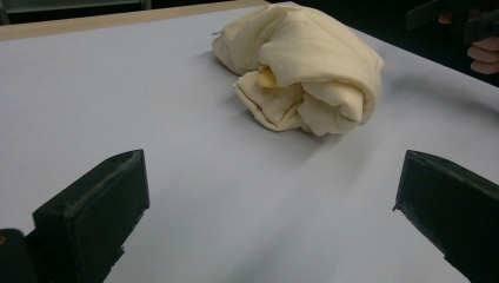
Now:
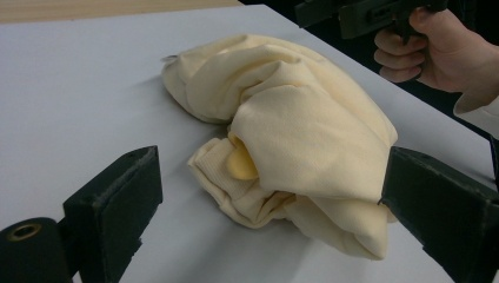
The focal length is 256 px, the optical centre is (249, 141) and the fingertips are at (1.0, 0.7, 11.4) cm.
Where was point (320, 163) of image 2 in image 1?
[311, 61]
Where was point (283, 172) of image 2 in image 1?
[289, 70]
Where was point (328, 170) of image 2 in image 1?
[316, 63]
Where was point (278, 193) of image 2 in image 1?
[294, 106]
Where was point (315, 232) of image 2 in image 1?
[318, 121]
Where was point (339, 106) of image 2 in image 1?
[325, 31]
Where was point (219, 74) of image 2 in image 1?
[250, 32]
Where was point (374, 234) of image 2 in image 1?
[349, 101]
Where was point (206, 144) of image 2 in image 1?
[243, 75]
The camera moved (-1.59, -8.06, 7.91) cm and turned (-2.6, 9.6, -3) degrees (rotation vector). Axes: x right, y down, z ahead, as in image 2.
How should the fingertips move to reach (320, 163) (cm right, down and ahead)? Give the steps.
In image 1: (311, 61)
Lens distortion: small
Without the rotation = (311, 61) rotated by (2.6, -9.6, 3) degrees = (272, 53)
Shift in y = 53 - 163 = -110 px
Pixels from centre = 53 - 141 = -88 px
Depth = (focal length * move down - pixels from centre * move ahead) / shift = (256 * (-8.06) - (-88) * 7.91) / (-110) = (-2063.36 - (-696.08)) / (-110) = -1367.28 / (-110) = 12.4 cm
Right of the camera = (x - centre x) * depth / focal length = (320 - 249) * 12.4 / 256 = 3.4 cm
Down from the camera = (y - centre y) * depth / focal length = (163 - 141) * 12.4 / 256 = 1.1 cm
Offset = (right, down, depth) - fingertips = (3.4, 1.1, 12.4) - (1.0, 0.7, 11.4) = (2.4, 0.4, 1.0) cm
Between the fingers? maybe
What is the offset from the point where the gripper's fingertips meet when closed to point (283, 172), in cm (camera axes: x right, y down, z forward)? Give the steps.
In image 1: (289, 70)
Lens distortion: small
Without the rotation = (289, 70) rotated by (2.6, -9.6, 3) degrees = (250, 59)
Shift in y = 59 - 172 = -113 px
Pixels from centre = 59 - 141 = -82 px
Depth = (focal length * move down - pixels from centre * move ahead) / shift = (256 * (-8.06) - (-82) * 7.91) / (-113) = (-2063.36 - (-648.62)) / (-113) = -1414.74 / (-113) = 12.5 cm
Right of the camera = (x - centre x) * depth / focal length = (283 - 249) * 12.5 / 256 = 1.7 cm
Down from the camera = (y - centre y) * depth / focal length = (172 - 141) * 12.5 / 256 = 1.5 cm
Offset = (right, down, depth) - fingertips = (1.7, 1.5, 12.5) - (1.0, 0.7, 11.4) = (0.7, 0.8, 1.1) cm
Between the fingers? maybe
